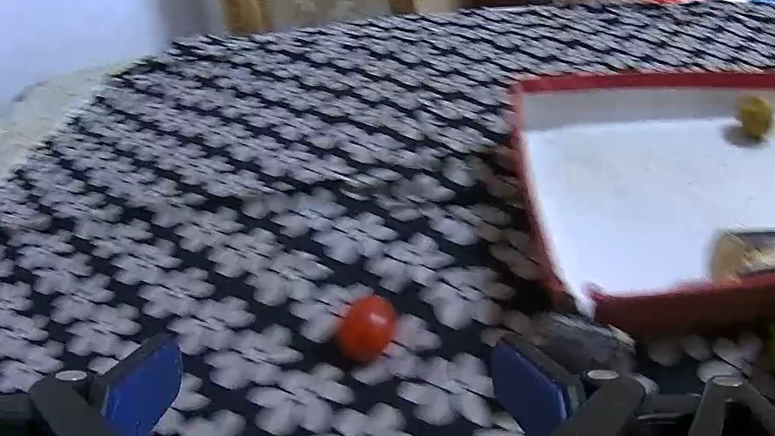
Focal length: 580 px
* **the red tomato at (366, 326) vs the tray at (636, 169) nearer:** the red tomato
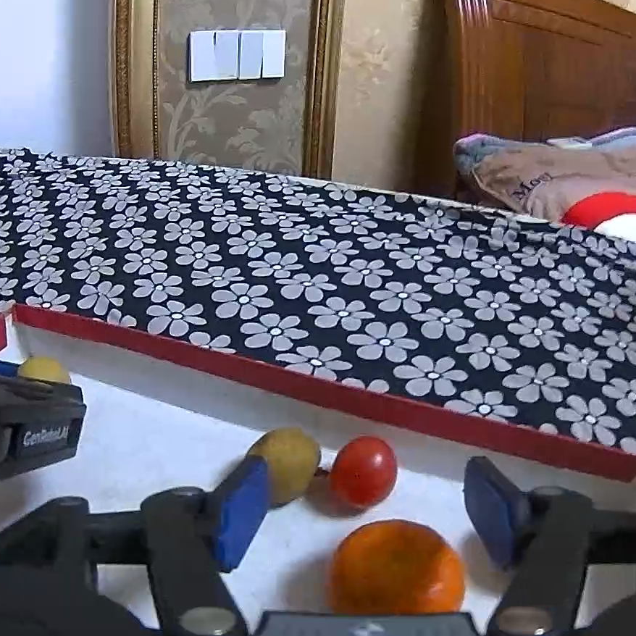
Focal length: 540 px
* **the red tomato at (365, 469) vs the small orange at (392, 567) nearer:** the small orange
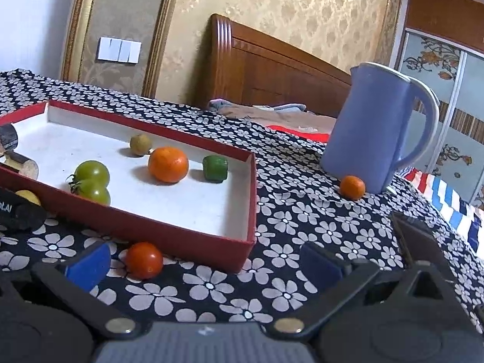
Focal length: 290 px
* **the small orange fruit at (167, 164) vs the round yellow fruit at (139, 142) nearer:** the small orange fruit
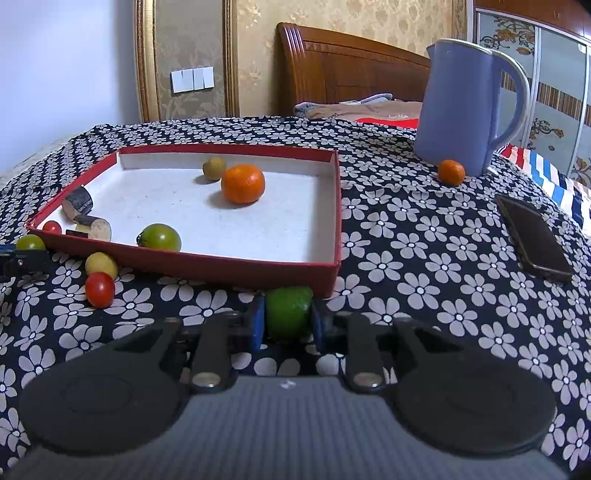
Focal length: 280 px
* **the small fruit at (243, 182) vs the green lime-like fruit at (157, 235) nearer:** the green lime-like fruit
